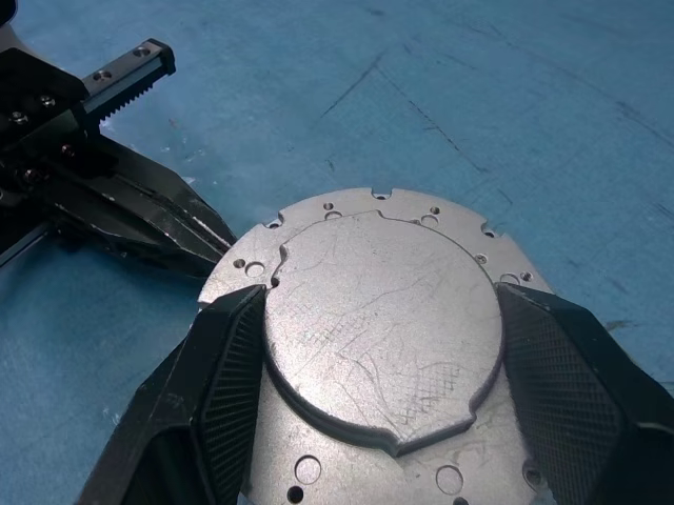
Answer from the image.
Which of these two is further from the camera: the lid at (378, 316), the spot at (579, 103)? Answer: The spot at (579, 103).
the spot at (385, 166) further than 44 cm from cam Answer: No.
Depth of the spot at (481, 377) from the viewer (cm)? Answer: 8.6 cm.
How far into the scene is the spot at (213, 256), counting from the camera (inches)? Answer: 5.4 in.
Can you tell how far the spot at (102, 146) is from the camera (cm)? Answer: 15.3 cm.
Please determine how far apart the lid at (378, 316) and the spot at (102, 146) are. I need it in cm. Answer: 12.4 cm.
